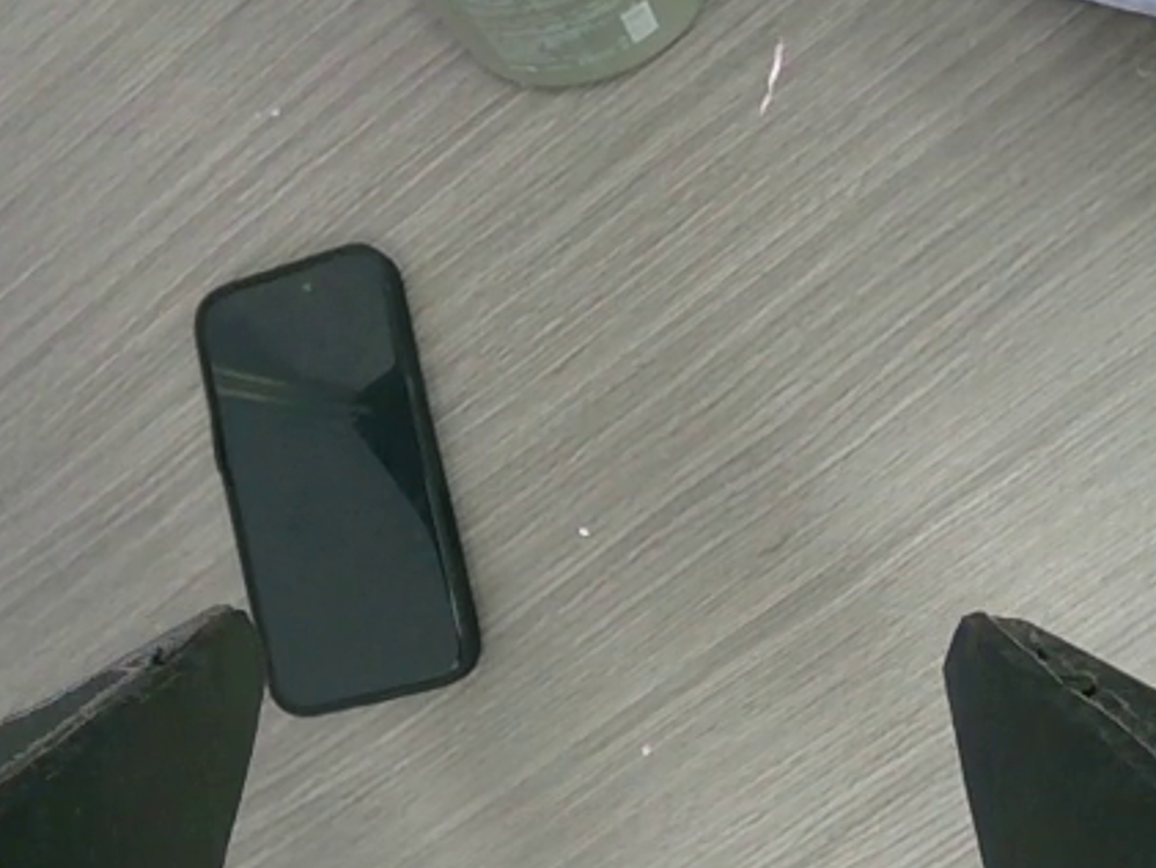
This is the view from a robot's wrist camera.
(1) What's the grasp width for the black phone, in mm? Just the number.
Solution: 76
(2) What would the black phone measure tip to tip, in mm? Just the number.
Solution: 150
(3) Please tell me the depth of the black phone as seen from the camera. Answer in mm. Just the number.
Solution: 397
